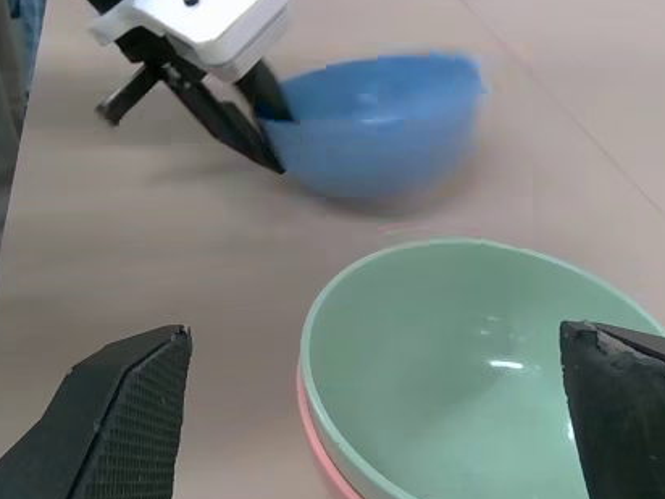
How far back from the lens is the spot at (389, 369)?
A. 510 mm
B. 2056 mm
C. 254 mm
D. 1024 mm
C
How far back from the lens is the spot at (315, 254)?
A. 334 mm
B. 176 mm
A
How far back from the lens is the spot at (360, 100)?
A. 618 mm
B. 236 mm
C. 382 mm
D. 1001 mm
C
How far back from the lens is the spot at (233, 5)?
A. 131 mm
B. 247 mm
B
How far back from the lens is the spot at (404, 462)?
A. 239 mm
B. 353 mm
A
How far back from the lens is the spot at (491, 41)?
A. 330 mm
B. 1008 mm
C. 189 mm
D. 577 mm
D
